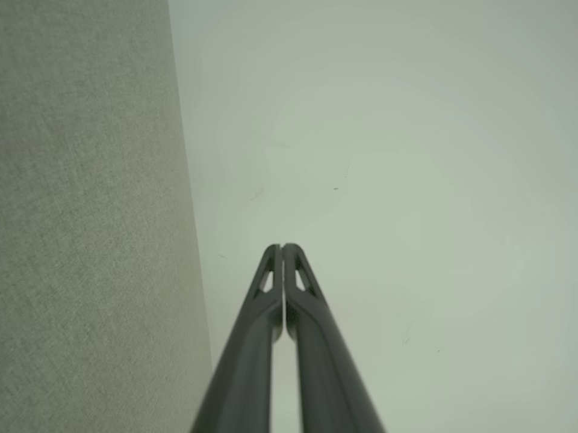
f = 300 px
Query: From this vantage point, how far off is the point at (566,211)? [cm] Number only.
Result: 54
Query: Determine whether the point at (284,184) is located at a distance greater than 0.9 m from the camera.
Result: No
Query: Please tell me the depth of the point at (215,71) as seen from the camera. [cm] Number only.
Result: 48
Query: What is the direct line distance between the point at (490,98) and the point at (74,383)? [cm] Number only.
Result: 60
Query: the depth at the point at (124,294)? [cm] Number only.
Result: 21
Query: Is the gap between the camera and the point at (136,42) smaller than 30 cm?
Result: Yes
